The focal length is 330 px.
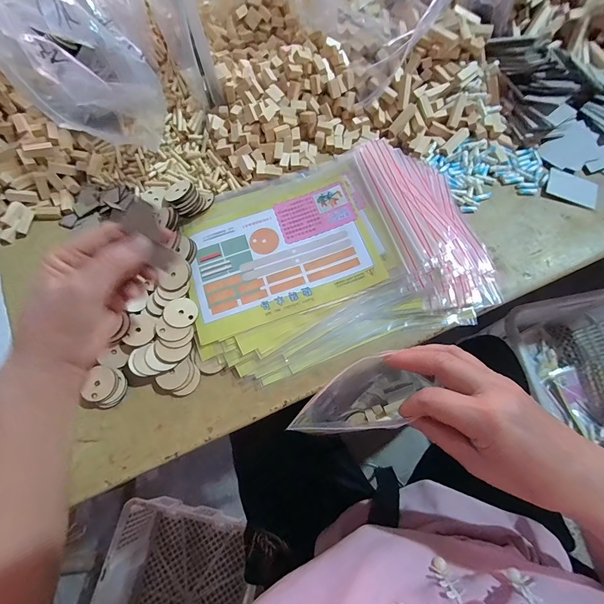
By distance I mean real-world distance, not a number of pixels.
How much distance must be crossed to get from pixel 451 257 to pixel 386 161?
0.428ft

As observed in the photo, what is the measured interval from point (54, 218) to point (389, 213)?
1.335ft

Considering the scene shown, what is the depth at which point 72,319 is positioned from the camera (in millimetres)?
227

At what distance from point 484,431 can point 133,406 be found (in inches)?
12.26

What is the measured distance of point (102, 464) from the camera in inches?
12.54

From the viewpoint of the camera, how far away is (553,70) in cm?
43.9

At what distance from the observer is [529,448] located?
21.0 centimetres

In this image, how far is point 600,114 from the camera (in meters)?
0.441

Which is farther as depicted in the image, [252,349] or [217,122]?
[217,122]

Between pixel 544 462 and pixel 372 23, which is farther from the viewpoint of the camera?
pixel 372 23

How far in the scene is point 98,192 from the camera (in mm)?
419

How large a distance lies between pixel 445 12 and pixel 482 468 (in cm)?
54.7

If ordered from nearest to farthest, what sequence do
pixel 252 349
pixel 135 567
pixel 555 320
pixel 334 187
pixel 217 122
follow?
pixel 252 349 < pixel 334 187 < pixel 217 122 < pixel 135 567 < pixel 555 320

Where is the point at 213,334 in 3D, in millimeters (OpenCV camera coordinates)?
(-91, 34, 344)

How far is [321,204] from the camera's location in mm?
385

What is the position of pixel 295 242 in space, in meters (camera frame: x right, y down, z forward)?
(-0.007, -0.067, 0.374)

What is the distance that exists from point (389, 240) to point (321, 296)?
93 millimetres

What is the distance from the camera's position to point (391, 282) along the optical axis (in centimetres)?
34.6

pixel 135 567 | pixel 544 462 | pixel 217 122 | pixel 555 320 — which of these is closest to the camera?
pixel 544 462

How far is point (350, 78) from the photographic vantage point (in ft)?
1.404

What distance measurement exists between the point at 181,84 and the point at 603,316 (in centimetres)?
124.9

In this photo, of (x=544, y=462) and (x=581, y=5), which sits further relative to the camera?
(x=581, y=5)

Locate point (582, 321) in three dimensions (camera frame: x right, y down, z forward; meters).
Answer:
(0.890, 0.063, 1.053)
